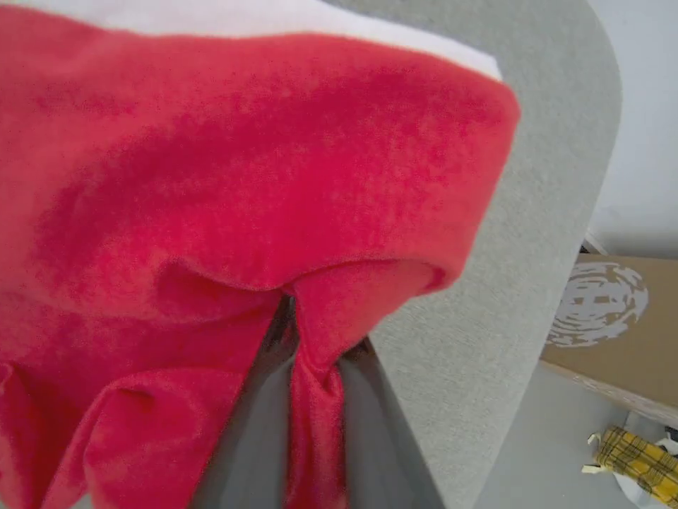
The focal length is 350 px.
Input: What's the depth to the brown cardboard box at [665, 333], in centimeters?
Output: 53.3
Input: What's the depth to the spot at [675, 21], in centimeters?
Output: 33.6
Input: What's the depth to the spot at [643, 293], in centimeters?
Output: 57.7
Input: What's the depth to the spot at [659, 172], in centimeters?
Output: 51.3
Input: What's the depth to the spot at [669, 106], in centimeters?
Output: 42.0
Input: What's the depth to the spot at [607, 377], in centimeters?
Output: 56.3
